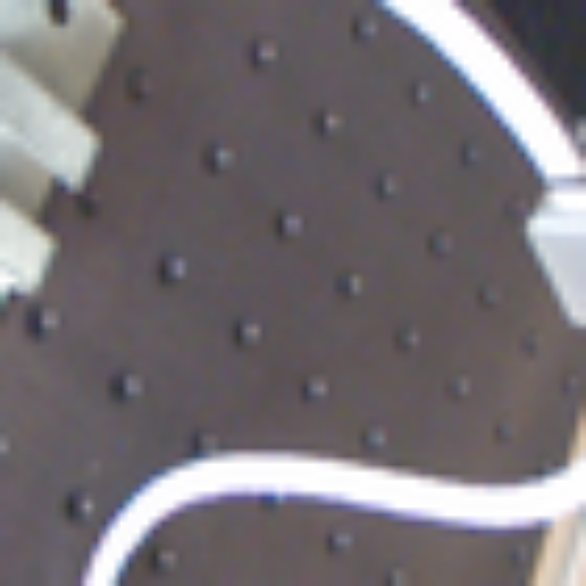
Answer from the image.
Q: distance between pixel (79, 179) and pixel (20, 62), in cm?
Around 4 cm, point to point.
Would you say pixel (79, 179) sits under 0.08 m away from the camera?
no
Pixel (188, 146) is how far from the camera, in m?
Roughly 0.23 m from the viewpoint.
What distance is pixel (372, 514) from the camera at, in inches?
11 in.
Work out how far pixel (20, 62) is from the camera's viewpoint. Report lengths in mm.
Roughly 206 mm from the viewpoint.
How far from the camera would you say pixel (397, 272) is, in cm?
It's about 27 cm away.
